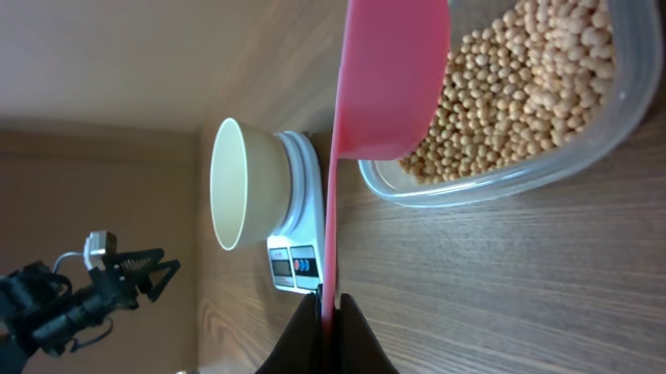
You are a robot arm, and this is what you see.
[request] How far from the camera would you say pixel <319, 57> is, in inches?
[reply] 17.3 inches.
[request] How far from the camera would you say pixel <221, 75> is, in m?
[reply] 0.820 metres.
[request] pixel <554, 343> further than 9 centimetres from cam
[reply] Yes.
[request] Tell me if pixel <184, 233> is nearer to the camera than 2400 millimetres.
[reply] Yes.
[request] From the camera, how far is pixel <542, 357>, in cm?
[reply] 20.3 centimetres.
